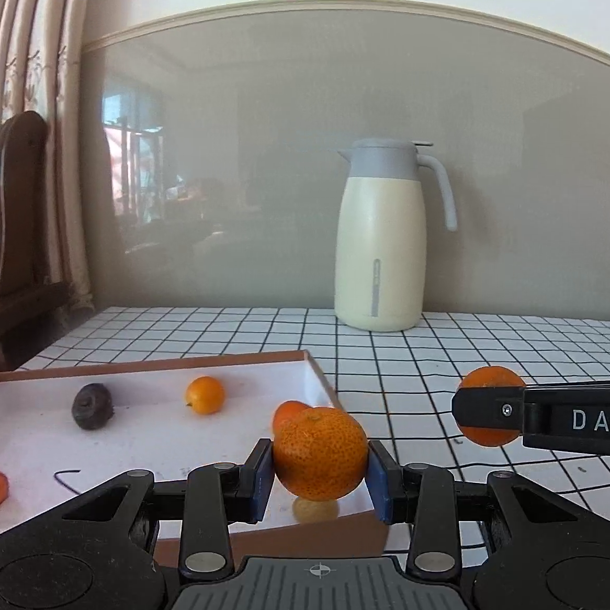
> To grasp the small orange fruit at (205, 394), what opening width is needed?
roughly 3.6 cm
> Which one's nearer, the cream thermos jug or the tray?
the tray
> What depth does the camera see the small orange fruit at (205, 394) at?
roughly 32.9 cm
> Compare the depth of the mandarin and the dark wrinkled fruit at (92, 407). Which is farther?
the dark wrinkled fruit
